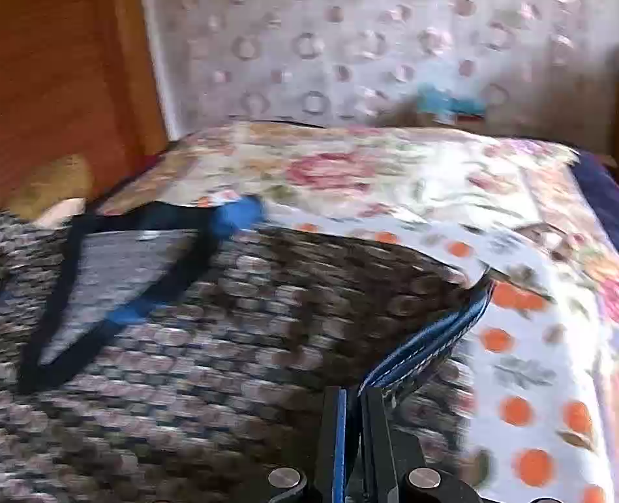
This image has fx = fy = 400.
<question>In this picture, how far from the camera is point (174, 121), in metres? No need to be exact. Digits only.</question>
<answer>2.29</answer>
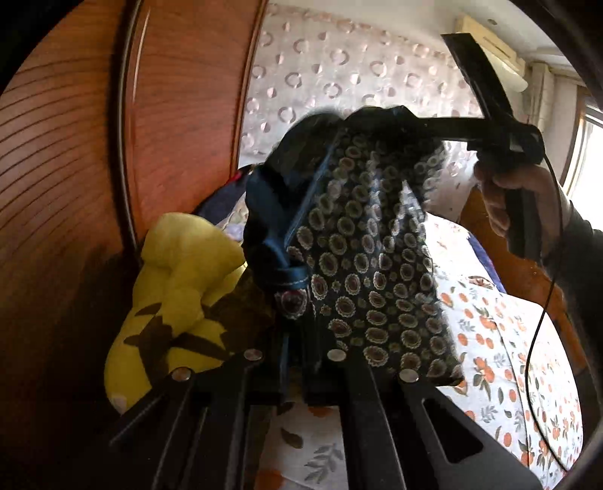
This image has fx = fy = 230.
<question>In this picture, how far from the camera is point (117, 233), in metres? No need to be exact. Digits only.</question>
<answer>0.40</answer>
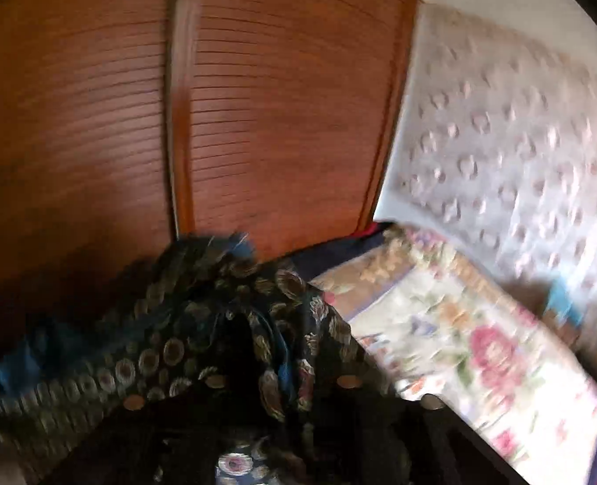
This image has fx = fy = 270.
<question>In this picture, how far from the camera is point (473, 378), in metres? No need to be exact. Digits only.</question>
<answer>0.65</answer>
